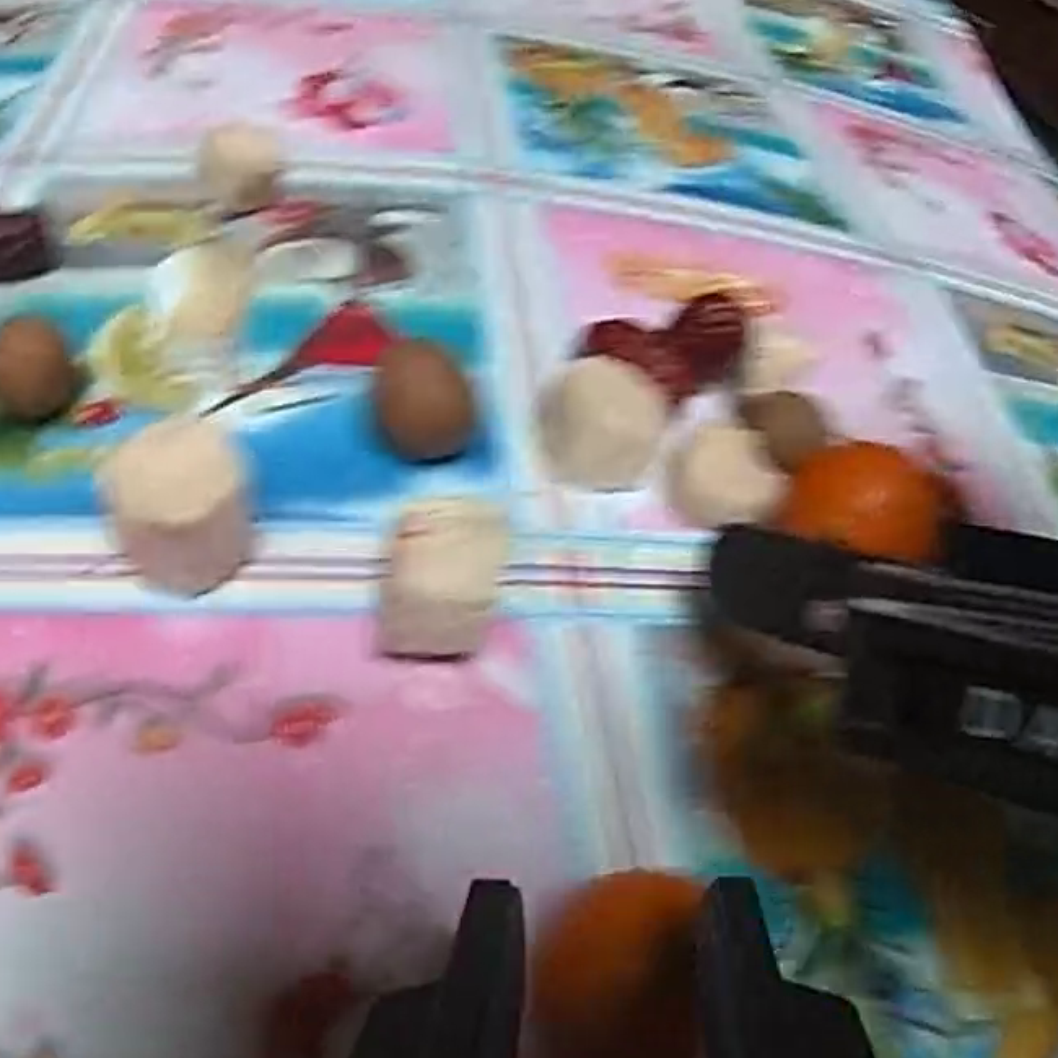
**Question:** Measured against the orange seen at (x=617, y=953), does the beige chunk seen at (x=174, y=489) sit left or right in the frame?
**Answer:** Left.

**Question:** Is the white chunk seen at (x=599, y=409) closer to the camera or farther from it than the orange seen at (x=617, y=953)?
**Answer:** Farther.

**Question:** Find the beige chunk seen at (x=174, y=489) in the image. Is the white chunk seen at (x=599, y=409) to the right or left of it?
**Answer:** Right.

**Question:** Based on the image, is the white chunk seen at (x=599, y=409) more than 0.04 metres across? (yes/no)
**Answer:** No.

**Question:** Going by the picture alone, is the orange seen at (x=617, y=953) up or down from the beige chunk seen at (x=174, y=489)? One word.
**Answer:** Down.

